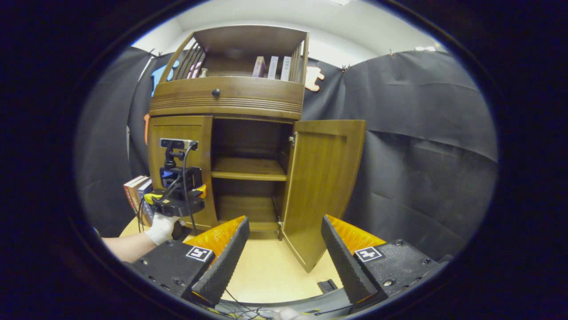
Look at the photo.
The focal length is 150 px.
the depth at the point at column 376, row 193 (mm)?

758 millimeters

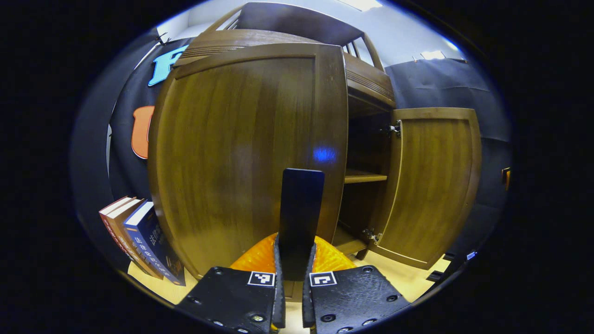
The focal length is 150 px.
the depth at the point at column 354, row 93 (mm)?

282 millimeters

